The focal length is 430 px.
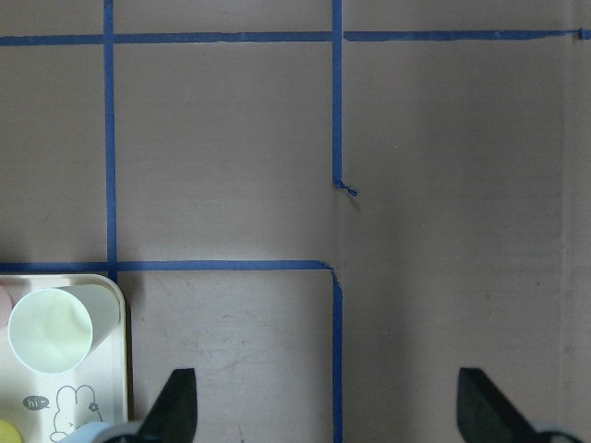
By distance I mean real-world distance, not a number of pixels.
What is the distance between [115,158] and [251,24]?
0.20 m

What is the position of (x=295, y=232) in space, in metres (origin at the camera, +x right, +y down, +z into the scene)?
(-0.003, 0.009, 0.451)

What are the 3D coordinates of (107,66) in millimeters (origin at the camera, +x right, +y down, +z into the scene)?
(-198, -163, 447)

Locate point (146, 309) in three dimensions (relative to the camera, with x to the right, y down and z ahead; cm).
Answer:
(-16.1, 9.2, 45.7)

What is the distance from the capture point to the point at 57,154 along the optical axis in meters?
0.45

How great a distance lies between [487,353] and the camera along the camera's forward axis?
0.45m

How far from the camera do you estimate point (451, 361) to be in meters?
0.45

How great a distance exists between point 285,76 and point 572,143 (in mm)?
307

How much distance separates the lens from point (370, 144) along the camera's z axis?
1.468ft

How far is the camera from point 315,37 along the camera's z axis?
444 millimetres

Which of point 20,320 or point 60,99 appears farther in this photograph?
point 60,99

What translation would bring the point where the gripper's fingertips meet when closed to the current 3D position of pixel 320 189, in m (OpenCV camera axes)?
(0.012, -0.093, 0.289)

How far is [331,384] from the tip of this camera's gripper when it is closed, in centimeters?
31.8

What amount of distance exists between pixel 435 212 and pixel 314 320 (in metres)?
0.17

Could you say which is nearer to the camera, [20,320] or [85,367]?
[20,320]

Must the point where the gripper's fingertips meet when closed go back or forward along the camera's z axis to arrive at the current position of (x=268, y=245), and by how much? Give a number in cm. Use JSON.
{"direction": "forward", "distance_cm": 29.2}

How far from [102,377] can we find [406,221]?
0.36 meters

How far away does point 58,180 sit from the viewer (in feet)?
1.48

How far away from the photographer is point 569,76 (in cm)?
44.4

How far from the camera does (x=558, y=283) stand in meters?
0.45

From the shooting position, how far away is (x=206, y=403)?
458 millimetres

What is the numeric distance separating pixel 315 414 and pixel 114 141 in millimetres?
360

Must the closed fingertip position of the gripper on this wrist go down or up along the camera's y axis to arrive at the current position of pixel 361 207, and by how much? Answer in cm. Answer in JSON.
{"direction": "up", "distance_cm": 7.4}

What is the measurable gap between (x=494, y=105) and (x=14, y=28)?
509mm
